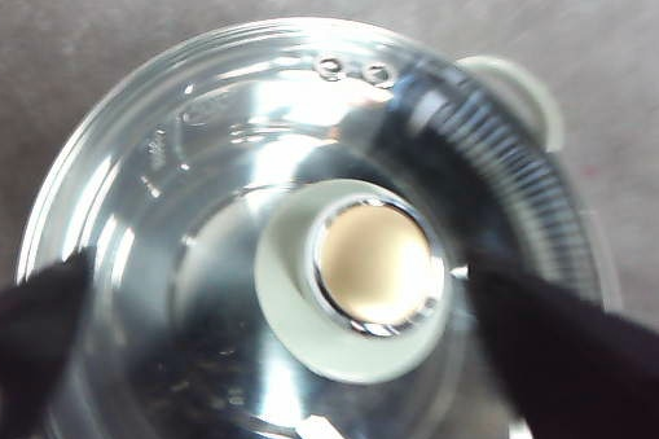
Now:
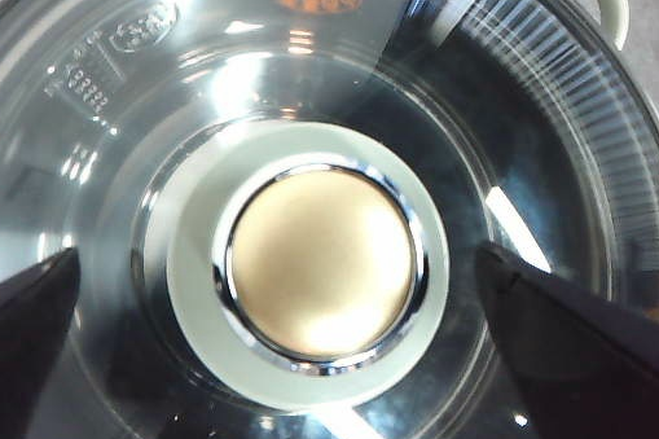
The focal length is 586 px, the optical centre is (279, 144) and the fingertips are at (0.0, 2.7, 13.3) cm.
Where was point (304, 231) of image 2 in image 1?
[365, 241]
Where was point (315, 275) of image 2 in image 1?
[373, 269]
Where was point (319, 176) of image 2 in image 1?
[372, 208]
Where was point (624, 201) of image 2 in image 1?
[554, 270]
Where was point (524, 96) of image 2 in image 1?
[482, 182]
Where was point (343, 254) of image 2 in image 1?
[390, 257]
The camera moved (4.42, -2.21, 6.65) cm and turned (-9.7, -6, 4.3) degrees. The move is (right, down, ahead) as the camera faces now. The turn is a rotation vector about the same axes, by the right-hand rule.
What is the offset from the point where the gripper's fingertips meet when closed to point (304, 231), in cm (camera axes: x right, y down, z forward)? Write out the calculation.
In image 1: (365, 241)
Lens distortion: small
Without the rotation = (365, 241) rotated by (9.7, 6, -4.3) degrees = (431, 133)
Parallax in x = 431 - 304 = 127 px
Pixels from centre = 431 - 279 = 152 px
Depth = (focal length × move right - pixels from centre × move ahead) / parallax = (586 × 4.42 - 152 × 6.65) / 127 = (2590.12 - 1010.8) / 127 = 1579.32 / 127 = 12.4 cm
Right of the camera = (x - centre x) × depth / focal length = (304 - 279) × 12.4 / 586 = 0.5 cm
Down from the camera = (y - centre y) × depth / focal length = (231 - 144) × 12.4 / 586 = 1.8 cm
Offset = (right, down, depth) - fingertips = (0.5, 1.8, 12.4) - (0.0, 2.7, 13.3) = (0.5, -0.9, -0.9) cm
Is that point where the fingertips would close? maybe
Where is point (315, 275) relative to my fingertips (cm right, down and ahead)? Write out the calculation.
In image 1: (373, 269)
Lens distortion: small
Without the rotation = (373, 269) rotated by (9.7, 6, -4.3) degrees = (440, 160)
Parallax in x = 440 - 315 = 125 px
Pixels from centre = 440 - 279 = 161 px
Depth = (focal length × move right - pixels from centre × move ahead) / parallax = (586 × 4.42 - 161 × 6.65) / 125 = (2590.12 - 1070.65) / 125 = 1519.47 / 125 = 12.2 cm
Right of the camera = (x - centre x) × depth / focal length = (315 - 279) × 12.2 / 586 = 0.7 cm
Down from the camera = (y - centre y) × depth / focal length = (275 - 144) × 12.2 / 586 = 2.7 cm
Offset = (right, down, depth) - fingertips = (0.7, 2.7, 12.2) - (0.0, 2.7, 13.3) = (0.7, 0.0, -1.1) cm
Is that point where the fingertips would close? yes
